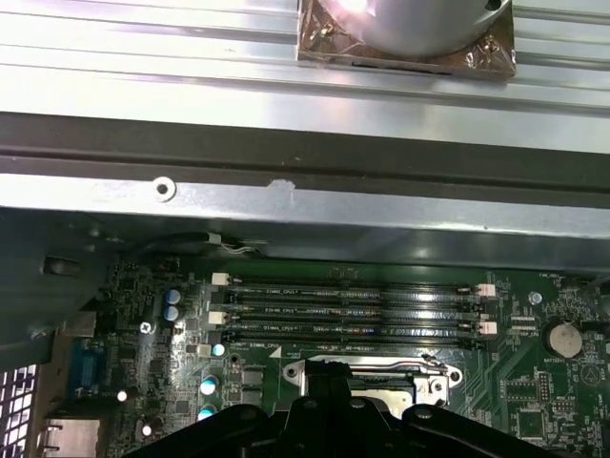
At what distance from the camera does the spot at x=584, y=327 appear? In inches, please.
Looks like 9.0 in.
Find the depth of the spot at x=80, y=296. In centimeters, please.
The spot at x=80, y=296 sits about 15.8 cm away.
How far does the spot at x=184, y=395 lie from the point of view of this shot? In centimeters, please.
About 20.8 cm from the camera.
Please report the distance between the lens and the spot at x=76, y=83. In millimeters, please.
Around 248 mm.
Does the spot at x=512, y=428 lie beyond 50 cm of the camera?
no
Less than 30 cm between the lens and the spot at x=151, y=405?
yes
